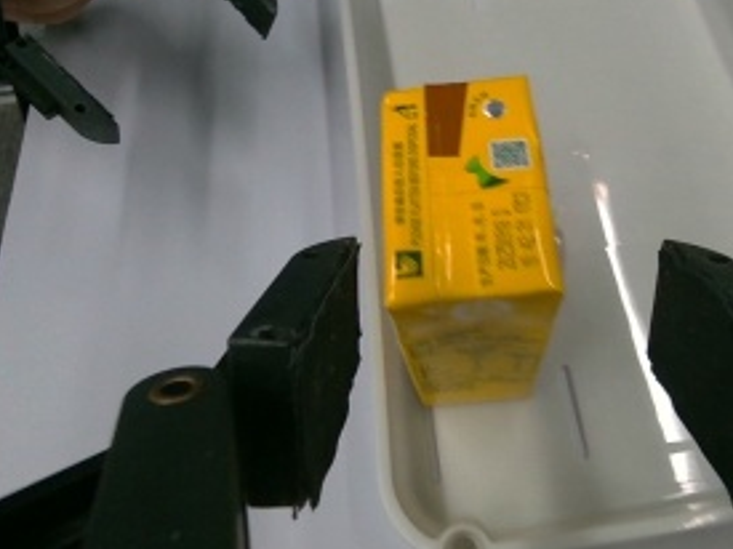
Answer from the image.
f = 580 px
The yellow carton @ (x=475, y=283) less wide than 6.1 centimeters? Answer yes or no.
Yes.
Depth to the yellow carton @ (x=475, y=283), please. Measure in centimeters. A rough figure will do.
13 centimeters.
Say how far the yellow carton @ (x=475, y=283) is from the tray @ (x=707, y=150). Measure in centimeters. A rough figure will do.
18 centimeters.
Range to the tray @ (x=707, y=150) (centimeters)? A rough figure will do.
27 centimeters.
